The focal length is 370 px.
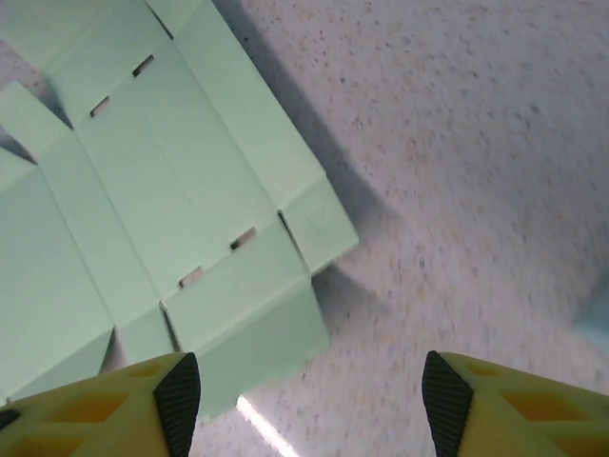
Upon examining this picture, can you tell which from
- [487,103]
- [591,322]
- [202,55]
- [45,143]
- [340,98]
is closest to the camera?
[591,322]

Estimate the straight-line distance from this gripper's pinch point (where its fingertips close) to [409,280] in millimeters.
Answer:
133

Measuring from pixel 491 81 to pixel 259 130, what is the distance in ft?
0.46

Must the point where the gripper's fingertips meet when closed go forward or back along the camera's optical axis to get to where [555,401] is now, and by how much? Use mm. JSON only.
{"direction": "back", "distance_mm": 26}

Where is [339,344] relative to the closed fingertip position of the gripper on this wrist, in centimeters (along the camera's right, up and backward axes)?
(1.8, -3.1, -12.6)

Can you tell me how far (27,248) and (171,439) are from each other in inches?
10.68

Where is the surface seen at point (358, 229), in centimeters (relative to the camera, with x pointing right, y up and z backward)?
(3.1, 0.1, -22.1)

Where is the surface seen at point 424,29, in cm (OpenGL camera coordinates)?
(7.1, 12.2, -22.1)

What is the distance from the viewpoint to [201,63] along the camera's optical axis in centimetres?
25.5

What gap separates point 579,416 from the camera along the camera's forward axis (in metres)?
0.06

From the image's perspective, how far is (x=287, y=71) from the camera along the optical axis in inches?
9.43

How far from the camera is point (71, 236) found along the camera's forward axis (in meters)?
0.27

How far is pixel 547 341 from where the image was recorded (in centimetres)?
19.4

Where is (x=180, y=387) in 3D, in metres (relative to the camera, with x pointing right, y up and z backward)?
(-0.027, -0.034, -0.081)

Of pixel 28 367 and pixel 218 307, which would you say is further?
pixel 28 367

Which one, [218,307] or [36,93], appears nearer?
[218,307]

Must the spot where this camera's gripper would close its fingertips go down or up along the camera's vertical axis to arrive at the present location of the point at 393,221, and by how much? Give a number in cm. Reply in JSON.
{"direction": "up", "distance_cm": 4.1}

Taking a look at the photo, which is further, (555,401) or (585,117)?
(585,117)

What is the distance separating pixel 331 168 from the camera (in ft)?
0.75

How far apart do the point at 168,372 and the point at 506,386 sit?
6.7cm

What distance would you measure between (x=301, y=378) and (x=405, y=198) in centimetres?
12.3

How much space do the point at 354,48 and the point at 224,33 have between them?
0.09 meters

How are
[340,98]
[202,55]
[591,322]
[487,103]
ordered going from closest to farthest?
[591,322] → [487,103] → [340,98] → [202,55]

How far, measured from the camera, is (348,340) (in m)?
0.22

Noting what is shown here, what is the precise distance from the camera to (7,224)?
0.28 meters

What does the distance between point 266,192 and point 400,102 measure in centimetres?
9.8

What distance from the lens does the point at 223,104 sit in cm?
24.8
